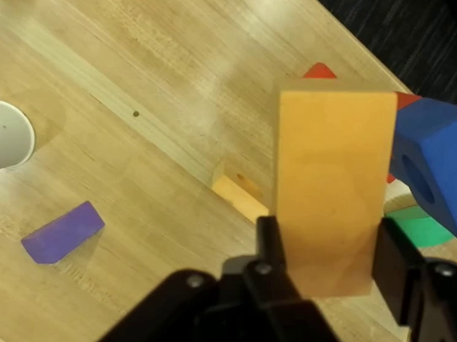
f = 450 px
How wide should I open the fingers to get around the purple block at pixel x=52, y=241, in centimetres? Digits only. 4.2
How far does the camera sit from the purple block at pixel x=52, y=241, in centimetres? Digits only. 53.0
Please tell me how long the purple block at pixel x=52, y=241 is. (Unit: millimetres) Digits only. 95
